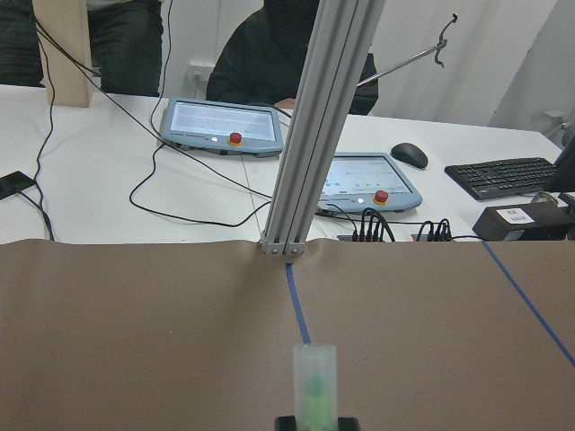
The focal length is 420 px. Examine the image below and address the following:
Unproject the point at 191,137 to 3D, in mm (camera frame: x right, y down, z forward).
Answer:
(-230, -191, 1003)

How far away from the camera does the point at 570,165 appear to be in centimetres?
89.6

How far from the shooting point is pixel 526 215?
967 mm

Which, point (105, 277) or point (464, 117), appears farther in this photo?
point (464, 117)

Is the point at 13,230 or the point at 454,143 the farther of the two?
the point at 454,143

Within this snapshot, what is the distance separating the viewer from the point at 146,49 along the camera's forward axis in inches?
48.96

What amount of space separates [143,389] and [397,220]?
67.7 centimetres

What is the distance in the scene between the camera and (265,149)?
3.382 ft

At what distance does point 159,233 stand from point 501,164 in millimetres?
1028

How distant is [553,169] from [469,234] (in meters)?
0.552

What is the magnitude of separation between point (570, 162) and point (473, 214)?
238 millimetres

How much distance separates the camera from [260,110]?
1.174 metres

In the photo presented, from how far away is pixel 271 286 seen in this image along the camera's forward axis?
0.599 m

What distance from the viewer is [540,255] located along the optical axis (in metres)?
0.793

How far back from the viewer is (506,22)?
2092mm

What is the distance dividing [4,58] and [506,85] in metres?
2.161

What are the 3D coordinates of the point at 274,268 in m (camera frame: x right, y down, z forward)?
(-0.020, 0.077, 0.624)

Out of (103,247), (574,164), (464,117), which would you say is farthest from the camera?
(464,117)

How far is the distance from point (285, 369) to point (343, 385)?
0.241 feet

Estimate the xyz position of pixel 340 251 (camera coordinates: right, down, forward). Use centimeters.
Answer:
(8.6, 5.7, 68.4)

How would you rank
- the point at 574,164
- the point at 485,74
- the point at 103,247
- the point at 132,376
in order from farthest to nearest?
the point at 485,74, the point at 574,164, the point at 103,247, the point at 132,376

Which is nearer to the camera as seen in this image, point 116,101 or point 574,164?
point 574,164

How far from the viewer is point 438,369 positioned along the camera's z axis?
0.551 metres
